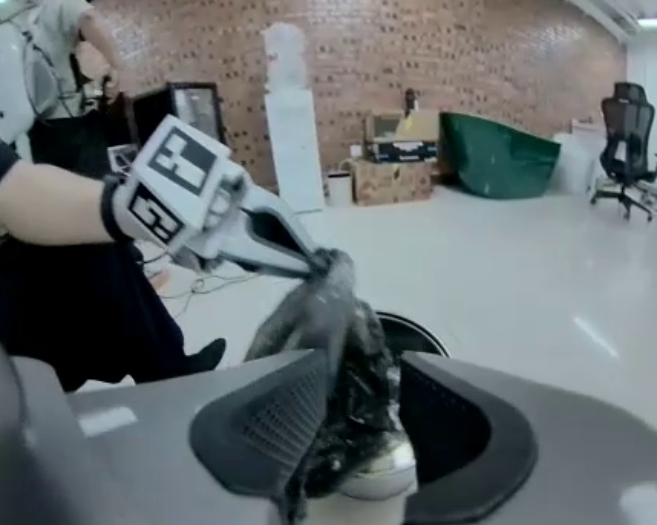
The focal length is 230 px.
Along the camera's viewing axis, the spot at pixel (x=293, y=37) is 111 centimetres out.
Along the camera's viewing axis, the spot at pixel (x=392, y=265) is 101 centimetres out.
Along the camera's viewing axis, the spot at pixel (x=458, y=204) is 156 centimetres out.
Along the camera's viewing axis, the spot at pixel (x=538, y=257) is 86 centimetres out.
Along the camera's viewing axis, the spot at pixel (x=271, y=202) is 24 centimetres out.
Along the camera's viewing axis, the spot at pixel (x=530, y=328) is 58 centimetres out.
